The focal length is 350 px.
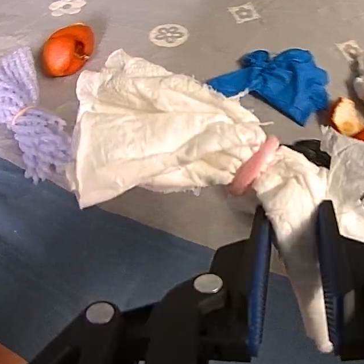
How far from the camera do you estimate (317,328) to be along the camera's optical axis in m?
0.11

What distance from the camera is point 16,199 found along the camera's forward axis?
259mm

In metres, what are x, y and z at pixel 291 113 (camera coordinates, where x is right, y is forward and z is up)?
(0.104, 0.323, 0.066)

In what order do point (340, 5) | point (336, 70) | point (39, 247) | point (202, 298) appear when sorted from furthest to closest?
point (340, 5), point (336, 70), point (39, 247), point (202, 298)

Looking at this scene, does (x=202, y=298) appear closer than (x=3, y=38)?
Yes

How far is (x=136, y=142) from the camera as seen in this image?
4.59 inches

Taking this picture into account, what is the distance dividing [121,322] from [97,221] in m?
0.18

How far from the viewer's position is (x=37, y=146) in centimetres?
25.1

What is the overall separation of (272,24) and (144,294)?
1.171 feet

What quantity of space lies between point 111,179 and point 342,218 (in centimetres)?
7.7

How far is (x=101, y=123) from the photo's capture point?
0.12 meters

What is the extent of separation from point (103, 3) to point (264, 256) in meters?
0.42

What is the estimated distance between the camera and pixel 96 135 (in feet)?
0.38

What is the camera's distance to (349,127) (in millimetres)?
309

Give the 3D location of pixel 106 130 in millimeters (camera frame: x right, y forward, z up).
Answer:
(-26, 117, 16)

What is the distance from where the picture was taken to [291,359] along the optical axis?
20.5 centimetres

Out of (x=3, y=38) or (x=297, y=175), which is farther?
(x=3, y=38)

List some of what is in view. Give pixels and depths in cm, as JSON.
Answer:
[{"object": "white tissue wad", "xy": [154, 135], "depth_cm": 11.7}]
